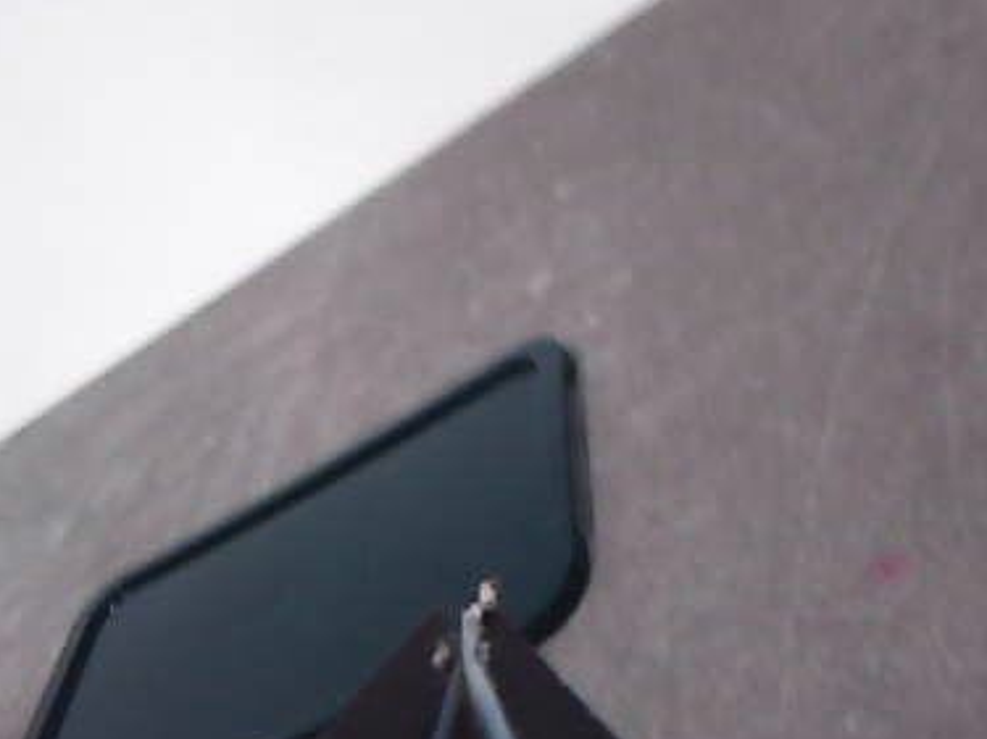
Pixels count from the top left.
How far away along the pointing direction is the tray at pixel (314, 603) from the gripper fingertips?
About 27.7 centimeters along the axis.
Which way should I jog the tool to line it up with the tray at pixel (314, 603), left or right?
Left, as far as I can tell.
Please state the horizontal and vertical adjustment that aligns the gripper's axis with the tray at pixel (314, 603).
Move the gripper 5.5 centimeters left and 15.2 centimeters down.
